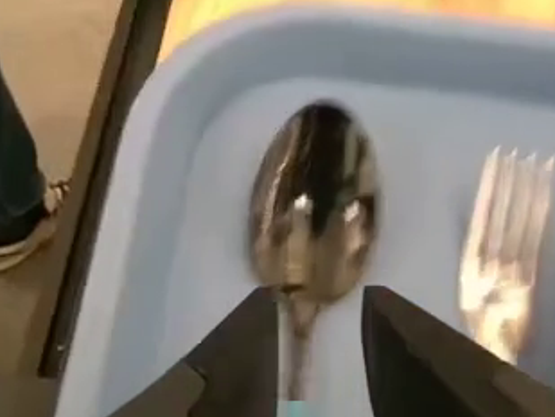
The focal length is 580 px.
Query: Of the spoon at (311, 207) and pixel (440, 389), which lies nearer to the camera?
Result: pixel (440, 389)
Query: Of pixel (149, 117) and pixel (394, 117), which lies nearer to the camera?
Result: pixel (149, 117)
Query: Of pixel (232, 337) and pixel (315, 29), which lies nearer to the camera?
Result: pixel (232, 337)
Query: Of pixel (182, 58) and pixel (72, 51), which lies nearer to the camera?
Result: pixel (182, 58)
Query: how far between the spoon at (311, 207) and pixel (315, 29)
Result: 77 mm
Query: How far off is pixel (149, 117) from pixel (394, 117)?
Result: 92 mm
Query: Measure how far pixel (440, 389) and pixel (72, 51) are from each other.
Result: 1035 mm
